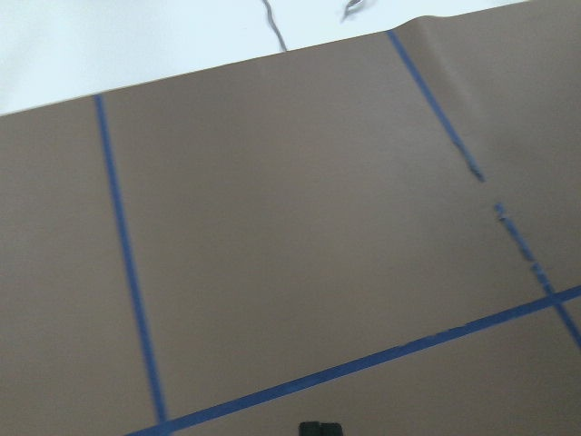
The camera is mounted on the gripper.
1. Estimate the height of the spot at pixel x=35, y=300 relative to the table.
0.0 cm.
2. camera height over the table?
39.9 cm.
